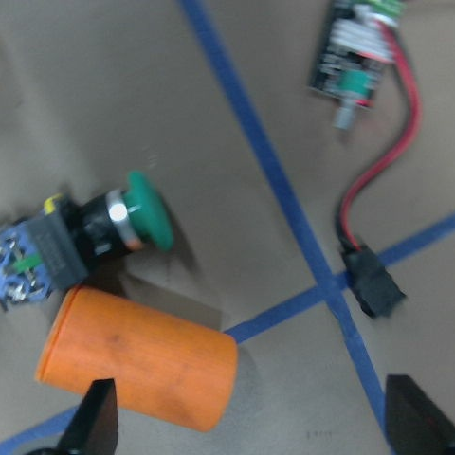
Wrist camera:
### If you cropped rows off the top of the photo one at a time, which of the green button at pixel (139, 213) or the orange cylinder at pixel (139, 358) would disappear first?
the green button

### In an image editor, if I drag the green button at pixel (139, 213) horizontally until it overlaps the gripper, which direction, right or left, do I drag?
right

### Is it true that the orange cylinder at pixel (139, 358) is anywhere but the right half of the image?
yes

